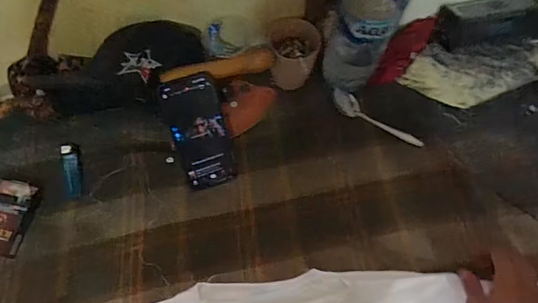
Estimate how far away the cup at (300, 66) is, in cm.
63.2
